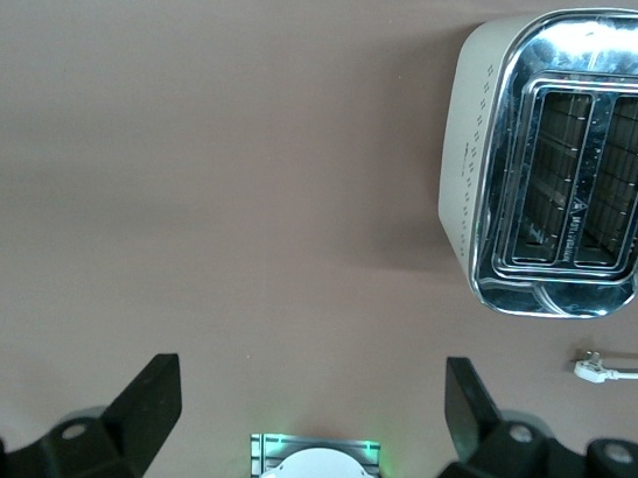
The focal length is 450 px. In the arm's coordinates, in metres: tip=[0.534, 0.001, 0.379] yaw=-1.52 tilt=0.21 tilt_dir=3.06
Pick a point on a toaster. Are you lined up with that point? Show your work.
Toaster: at (577, 159)
Where the gripper would land: (342, 150)
Offset right in the picture ≈ 0.185 m
Offset up in the picture ≈ 0.029 m
Picture right, in the arm's axes = (cos(yaw), sin(yaw)) = (cos(-1.52), sin(-1.52)) = (0.051, -0.999)
Picture up, in the arm's axes = (-sin(yaw), cos(yaw)) = (0.999, 0.051)
Move = offset right × picture right + offset up × picture up = 0.185 × (0.051, -0.999) + 0.029 × (0.999, 0.051) = (0.038, -0.183) m
Target = tip + move = (0.534, 0.001) + (0.038, -0.183) = (0.572, -0.182) m
Length of the move = √(0.038² + (-0.183)²) = 0.187 m
Lined up (within 0.02 m)? 0.187 ≥ 0.02, so no
